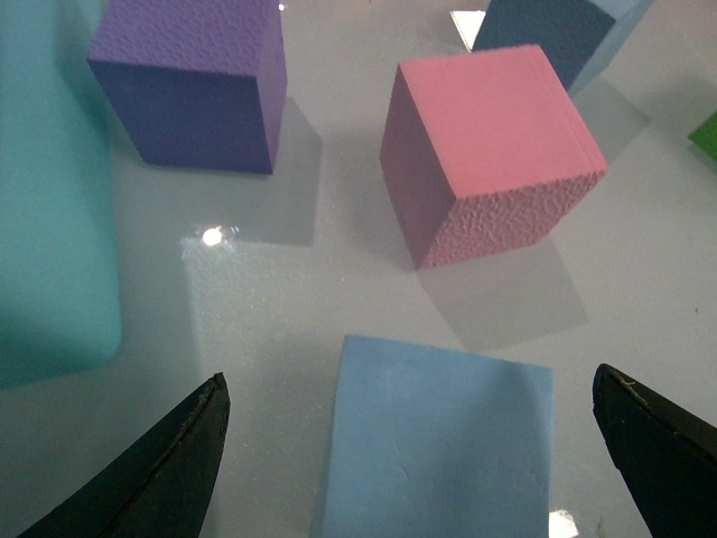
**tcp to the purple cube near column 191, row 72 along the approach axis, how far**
9.0 centimeters

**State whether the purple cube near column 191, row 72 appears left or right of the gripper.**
Left

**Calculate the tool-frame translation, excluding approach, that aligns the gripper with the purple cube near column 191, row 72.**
Left: 6.6 centimeters, up: 5.3 centimeters

